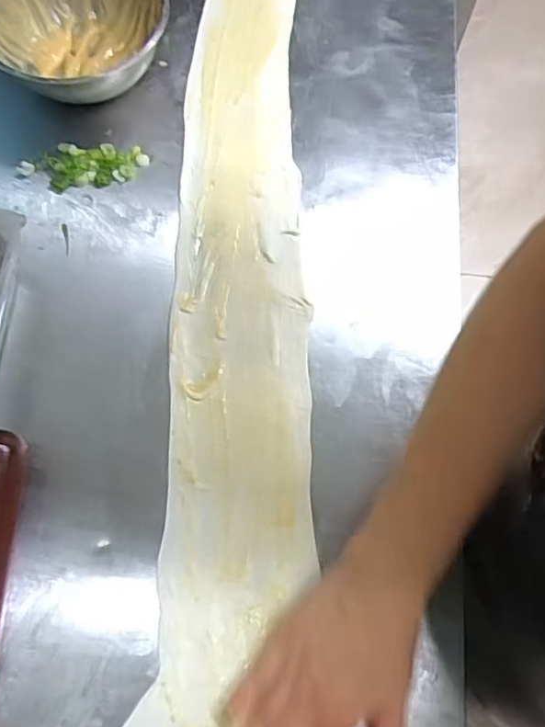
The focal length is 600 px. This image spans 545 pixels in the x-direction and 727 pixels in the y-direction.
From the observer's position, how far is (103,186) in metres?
0.544

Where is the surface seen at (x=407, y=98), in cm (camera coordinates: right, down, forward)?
(13.5, -26.4, 57.9)

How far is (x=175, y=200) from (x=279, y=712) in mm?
403

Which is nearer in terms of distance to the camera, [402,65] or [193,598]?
[193,598]

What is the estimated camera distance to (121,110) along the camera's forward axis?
0.578 m

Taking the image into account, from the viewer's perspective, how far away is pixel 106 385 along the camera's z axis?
1.593 ft

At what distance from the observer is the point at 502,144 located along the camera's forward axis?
1.617 m

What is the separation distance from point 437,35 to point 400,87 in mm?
87

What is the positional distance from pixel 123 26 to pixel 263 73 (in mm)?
147

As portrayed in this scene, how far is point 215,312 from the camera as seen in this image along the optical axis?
1.645ft

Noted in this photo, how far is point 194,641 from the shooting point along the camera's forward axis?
42.5cm

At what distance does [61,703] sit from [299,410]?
0.822ft

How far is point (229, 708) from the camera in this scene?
1.344 ft

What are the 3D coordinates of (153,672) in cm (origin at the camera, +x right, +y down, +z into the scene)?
(-7.9, 20.4, 42.0)

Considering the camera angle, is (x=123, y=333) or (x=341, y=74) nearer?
(x=123, y=333)

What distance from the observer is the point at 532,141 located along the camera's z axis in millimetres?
1619

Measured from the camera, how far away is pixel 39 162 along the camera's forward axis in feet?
1.791

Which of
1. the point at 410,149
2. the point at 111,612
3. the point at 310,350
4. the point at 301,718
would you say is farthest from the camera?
the point at 410,149

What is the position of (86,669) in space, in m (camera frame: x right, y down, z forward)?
(-0.123, 0.201, 0.420)

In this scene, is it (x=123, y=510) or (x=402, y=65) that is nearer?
(x=123, y=510)

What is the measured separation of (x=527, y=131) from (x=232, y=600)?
1625 mm

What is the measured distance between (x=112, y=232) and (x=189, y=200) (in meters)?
0.075

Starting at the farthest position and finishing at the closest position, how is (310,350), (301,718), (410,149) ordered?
1. (410,149)
2. (310,350)
3. (301,718)
